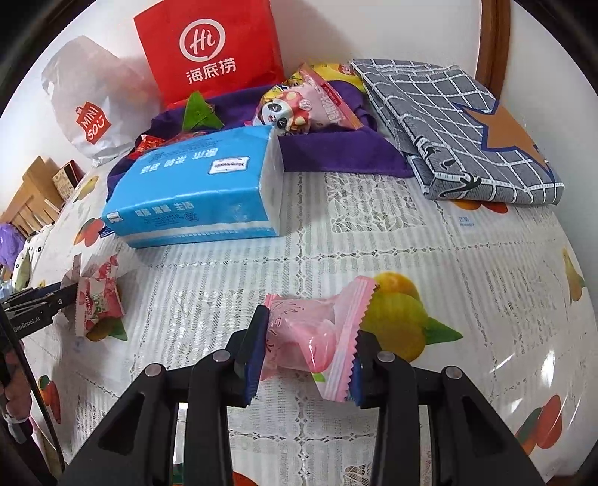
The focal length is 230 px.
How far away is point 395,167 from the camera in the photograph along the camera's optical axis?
0.201 m

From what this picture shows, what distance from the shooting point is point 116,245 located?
0.642ft

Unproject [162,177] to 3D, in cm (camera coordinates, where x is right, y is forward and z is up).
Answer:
(-10.8, 14.5, 5.9)

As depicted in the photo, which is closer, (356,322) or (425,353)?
(356,322)

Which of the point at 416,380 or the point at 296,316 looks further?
the point at 296,316

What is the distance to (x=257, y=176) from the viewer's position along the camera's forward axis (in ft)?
0.435

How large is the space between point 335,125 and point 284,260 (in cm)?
13.1

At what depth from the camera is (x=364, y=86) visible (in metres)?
0.296

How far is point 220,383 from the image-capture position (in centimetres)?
6.3

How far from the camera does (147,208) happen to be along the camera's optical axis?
0.138 m

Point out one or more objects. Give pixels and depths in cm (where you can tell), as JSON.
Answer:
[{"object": "red paper bag", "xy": [213, 49]}, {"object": "pink wrapped candy", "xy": [318, 331], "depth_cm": 10.0}, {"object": "folded grey checked cloth", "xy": [460, 123], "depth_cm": 22.5}, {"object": "blue tissue pack", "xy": [202, 194], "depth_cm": 13.3}]

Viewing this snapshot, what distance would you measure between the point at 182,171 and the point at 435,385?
19.1cm

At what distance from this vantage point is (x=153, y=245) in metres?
0.183

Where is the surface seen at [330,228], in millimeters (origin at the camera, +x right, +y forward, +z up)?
(20, 176, 20)

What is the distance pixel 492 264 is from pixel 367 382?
0.514 feet

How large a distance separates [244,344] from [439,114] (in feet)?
1.125

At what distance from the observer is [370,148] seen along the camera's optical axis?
7.54 inches

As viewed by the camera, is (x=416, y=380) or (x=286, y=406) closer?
(x=416, y=380)
